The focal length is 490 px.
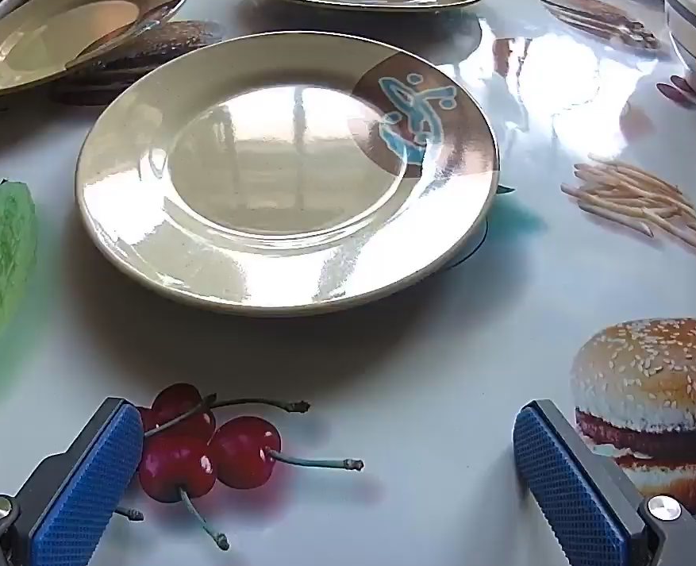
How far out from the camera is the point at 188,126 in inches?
6.98

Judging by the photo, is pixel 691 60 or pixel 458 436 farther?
pixel 691 60

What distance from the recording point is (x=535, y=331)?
0.136 meters

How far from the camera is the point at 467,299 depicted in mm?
142

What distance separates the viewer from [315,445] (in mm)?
115

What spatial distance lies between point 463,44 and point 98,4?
228 millimetres

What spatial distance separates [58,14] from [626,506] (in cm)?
36.3

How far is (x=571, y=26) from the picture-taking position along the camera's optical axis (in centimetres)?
26.4

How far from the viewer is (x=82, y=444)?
8.5cm

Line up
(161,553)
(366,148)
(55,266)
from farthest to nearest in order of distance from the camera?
(366,148), (55,266), (161,553)

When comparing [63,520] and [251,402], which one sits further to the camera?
[251,402]

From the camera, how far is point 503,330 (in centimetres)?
13.6

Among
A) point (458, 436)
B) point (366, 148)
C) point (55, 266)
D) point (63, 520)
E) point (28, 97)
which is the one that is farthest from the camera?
point (28, 97)

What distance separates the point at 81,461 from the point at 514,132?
0.191m

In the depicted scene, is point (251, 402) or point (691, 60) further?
point (691, 60)

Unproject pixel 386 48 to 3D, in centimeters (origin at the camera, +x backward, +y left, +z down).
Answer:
(-19.9, -1.8, -10.4)

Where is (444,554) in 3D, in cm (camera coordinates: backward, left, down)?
(-10.1, -2.3, 6.4)

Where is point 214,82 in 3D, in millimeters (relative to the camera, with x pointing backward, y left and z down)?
(-189, 56, -85)

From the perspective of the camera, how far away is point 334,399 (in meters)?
0.122

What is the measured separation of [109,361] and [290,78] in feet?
0.451

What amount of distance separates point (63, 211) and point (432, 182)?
13.3cm

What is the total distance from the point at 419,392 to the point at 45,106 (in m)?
0.215

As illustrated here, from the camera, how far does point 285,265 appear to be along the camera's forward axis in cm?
13.7
